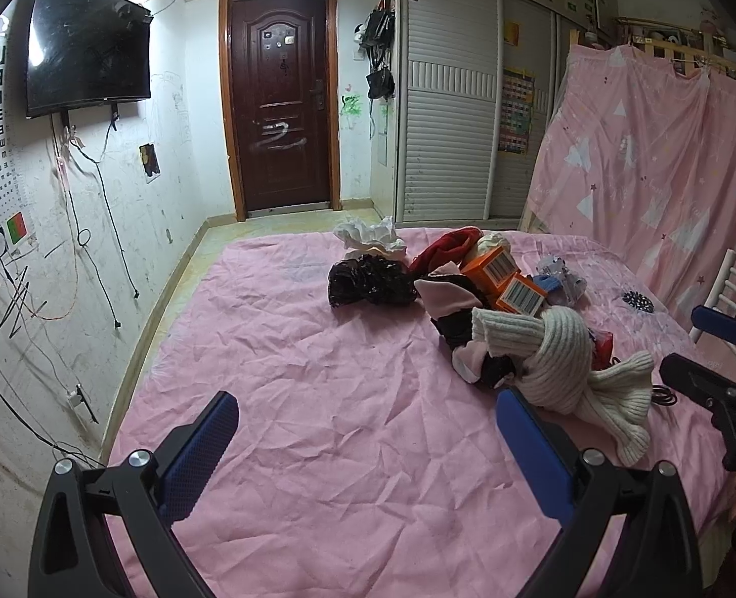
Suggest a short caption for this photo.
A robot gripper reaches over a pink sheet towards a jumble of household items.

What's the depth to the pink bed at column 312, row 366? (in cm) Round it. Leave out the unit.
21

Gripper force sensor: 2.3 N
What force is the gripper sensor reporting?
The gripper force sensor reports 2.3 N.

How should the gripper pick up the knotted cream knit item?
Grip it firmly by the thick bunched part and lift slowly so that it doesn't snag on the things beside it.

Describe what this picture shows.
A gripper faces a pink-covered surface with a pile of assorted items on it, in a room with a dark door, a wall-mounted screen and a pink curtain.

